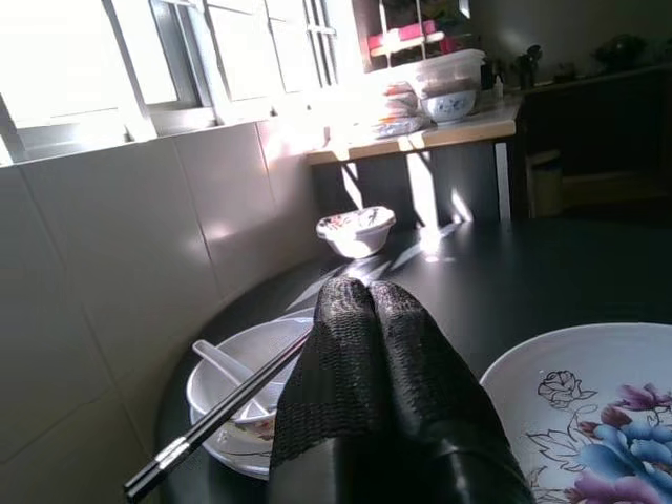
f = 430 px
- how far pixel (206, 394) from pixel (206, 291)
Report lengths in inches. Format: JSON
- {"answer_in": 11.2}
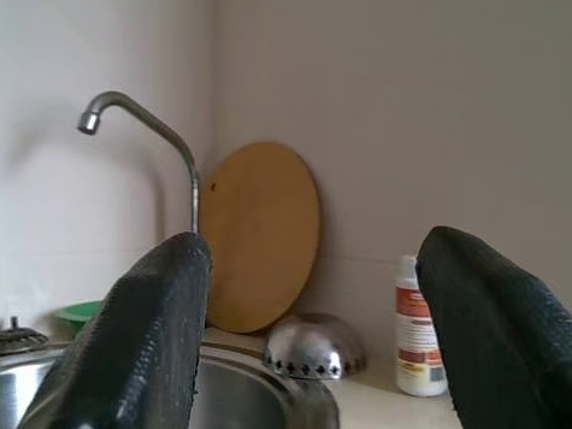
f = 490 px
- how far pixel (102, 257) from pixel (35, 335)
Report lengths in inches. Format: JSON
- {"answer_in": 5.8}
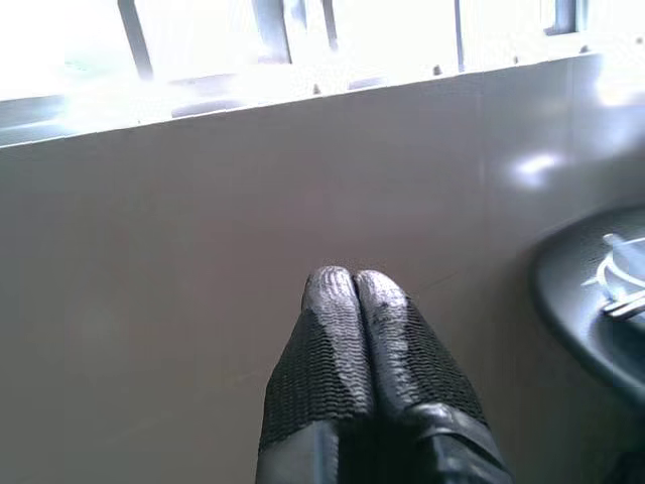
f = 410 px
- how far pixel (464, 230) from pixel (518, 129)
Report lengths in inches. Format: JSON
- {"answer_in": 5.8}
